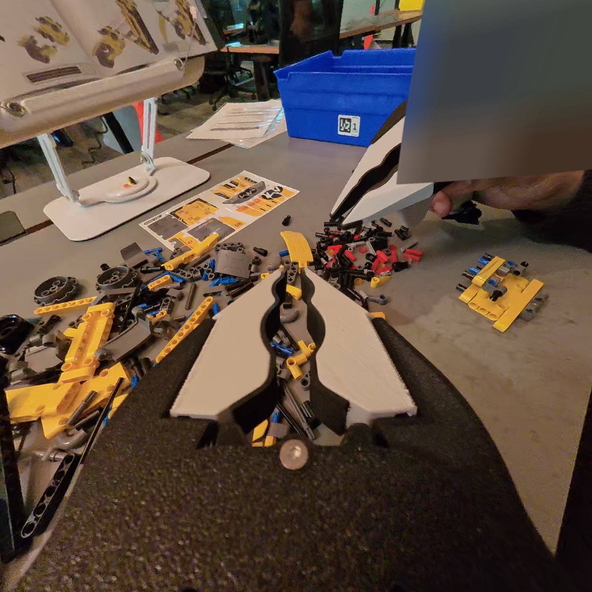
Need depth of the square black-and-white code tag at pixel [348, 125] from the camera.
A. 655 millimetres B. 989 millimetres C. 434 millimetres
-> C
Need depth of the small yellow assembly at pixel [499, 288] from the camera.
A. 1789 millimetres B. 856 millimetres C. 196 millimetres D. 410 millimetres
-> C
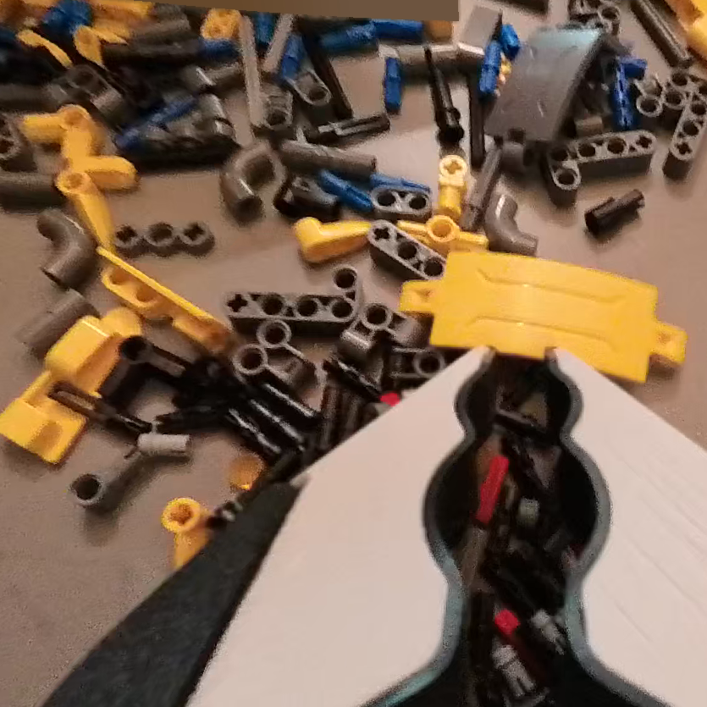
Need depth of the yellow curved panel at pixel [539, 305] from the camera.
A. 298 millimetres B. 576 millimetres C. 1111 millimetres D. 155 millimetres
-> D
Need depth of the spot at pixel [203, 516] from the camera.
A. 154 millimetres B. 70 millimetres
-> A
